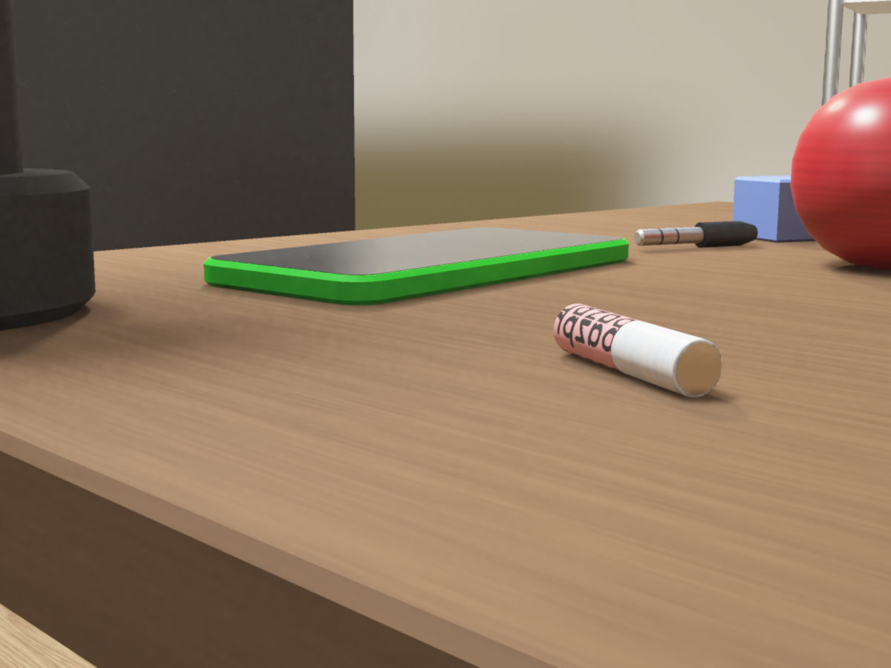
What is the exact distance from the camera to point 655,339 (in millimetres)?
207

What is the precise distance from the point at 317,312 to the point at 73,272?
60 millimetres

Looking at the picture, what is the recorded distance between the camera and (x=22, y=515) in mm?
172

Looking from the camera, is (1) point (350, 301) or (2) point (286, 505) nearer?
(2) point (286, 505)

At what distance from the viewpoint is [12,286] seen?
26.1 cm

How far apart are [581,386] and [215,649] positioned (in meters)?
0.094

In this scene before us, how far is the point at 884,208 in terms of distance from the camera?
1.165 ft

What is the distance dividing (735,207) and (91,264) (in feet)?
0.979

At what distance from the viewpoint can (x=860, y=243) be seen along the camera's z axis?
36.7cm

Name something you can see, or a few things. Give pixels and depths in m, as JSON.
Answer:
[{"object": "plug", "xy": [700, 234], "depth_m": 0.447}]

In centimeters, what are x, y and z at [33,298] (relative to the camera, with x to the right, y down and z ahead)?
(-9.6, -0.8, 26.5)

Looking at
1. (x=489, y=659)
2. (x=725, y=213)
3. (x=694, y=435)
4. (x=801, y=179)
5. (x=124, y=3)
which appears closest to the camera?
(x=489, y=659)

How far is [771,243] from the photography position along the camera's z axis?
46.9cm

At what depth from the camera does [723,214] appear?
0.621 meters

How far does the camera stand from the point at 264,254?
0.348m

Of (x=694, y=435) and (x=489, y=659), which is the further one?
(x=694, y=435)

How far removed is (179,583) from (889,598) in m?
0.082

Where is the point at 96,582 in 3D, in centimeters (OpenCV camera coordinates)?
(-4.8, 3.4, 15.8)
